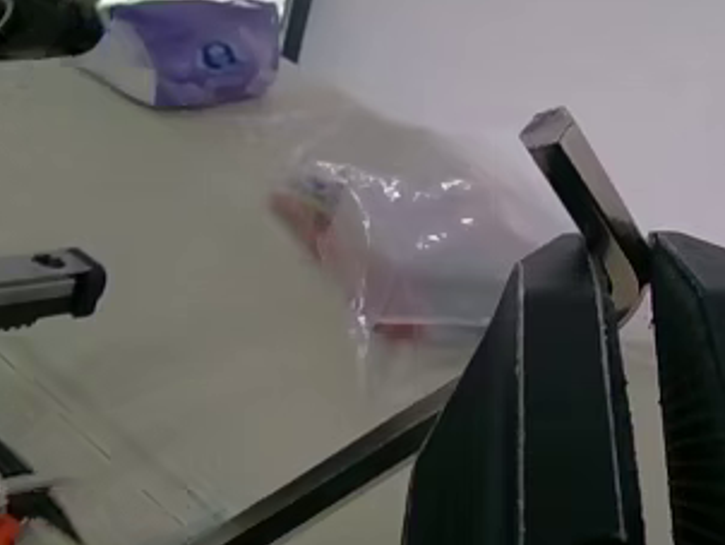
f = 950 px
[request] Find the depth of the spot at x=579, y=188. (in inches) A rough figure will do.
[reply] 4in
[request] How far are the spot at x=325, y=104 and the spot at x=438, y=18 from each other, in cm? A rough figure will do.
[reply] 14cm
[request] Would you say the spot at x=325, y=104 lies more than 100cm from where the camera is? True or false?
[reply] false
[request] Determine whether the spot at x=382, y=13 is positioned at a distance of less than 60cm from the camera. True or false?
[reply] false
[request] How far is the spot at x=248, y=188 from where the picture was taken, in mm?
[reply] 601mm
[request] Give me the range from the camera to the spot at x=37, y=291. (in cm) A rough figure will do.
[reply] 20cm
